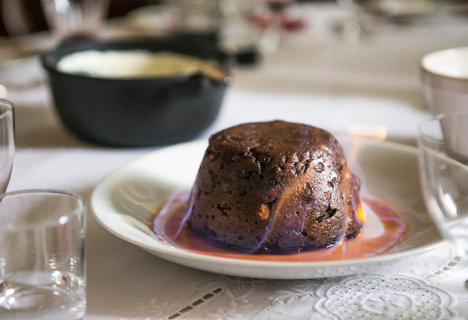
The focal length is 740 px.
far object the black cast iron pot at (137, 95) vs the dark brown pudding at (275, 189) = black cast iron pot
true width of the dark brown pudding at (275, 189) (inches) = 4.7
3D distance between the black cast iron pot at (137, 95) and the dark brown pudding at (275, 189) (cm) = 24.3
